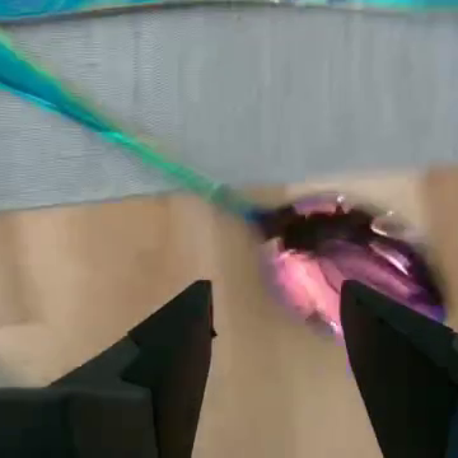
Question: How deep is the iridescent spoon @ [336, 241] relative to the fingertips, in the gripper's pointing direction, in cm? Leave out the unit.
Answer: 4.3

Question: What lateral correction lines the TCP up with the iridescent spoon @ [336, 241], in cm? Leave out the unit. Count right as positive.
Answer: +2.3

